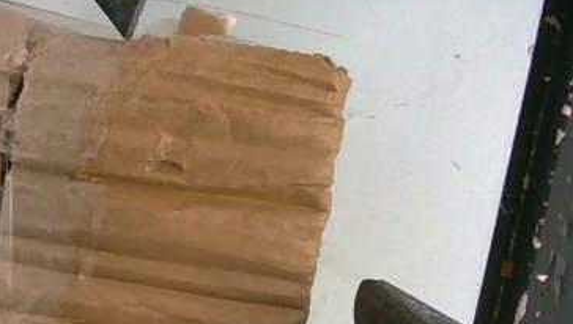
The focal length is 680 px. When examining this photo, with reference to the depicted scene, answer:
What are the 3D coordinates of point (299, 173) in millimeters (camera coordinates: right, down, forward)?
(2, 3, 159)

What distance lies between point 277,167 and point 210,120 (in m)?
0.019

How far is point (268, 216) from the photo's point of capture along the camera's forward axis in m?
0.157

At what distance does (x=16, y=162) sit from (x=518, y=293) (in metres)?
0.285

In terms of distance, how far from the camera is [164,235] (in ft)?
0.505

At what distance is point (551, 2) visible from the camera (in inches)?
14.49

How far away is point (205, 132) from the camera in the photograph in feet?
0.512

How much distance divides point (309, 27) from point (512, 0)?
3.97 inches

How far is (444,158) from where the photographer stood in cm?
36.2

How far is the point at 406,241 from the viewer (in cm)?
35.9

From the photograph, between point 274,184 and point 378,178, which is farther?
point 378,178

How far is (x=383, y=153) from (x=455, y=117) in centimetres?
4.0

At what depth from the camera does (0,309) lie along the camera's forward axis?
148mm

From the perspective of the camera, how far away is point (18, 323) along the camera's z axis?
149mm

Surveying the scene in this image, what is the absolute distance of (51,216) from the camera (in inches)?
5.94

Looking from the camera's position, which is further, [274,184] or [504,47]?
[504,47]

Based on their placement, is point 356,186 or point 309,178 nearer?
point 309,178

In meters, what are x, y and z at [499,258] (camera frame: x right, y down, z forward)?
(0.106, 0.050, 0.364)

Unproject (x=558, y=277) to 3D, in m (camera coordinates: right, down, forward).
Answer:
(0.133, 0.059, 0.363)

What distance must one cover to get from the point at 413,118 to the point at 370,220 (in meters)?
0.056

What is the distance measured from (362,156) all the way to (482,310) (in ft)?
0.327
